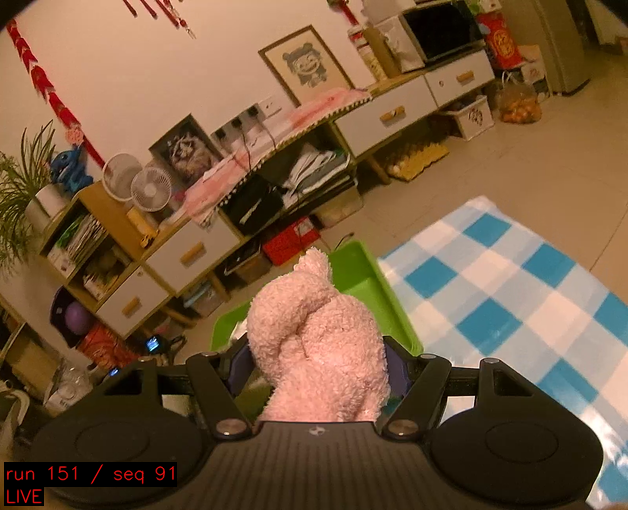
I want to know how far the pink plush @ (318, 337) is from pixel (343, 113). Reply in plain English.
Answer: The straight-line distance between the pink plush @ (318, 337) and pixel (343, 113) is 106.7 centimetres.
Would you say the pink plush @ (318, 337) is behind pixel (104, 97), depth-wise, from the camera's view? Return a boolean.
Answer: False
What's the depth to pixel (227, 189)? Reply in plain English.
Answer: Along the camera's viewing axis, pixel (227, 189) is 100.5 centimetres out.
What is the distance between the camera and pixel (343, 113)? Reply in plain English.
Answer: From the viewpoint of this photo, pixel (343, 113) is 97.2 centimetres away.
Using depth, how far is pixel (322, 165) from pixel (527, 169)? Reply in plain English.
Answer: The 3D distance between pixel (322, 165) and pixel (527, 169) comes to 79.0 centimetres.
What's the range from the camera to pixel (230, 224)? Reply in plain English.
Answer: In camera coordinates, pixel (230, 224) has a depth of 106.9 centimetres.
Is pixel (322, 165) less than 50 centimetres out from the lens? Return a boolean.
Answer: False
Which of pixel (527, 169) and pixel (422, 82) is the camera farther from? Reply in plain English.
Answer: Ranking pixel (527, 169) and pixel (422, 82) by depth, the farther comes out as pixel (422, 82).
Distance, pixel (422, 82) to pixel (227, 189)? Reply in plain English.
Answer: The direct distance between pixel (422, 82) and pixel (227, 189) works out to 91.4 centimetres.
